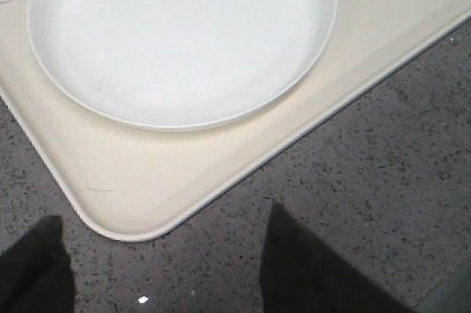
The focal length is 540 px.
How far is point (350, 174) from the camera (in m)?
0.279
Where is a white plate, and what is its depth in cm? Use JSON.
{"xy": [182, 8], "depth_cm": 34.1}
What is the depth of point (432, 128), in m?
0.288
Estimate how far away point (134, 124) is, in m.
0.291
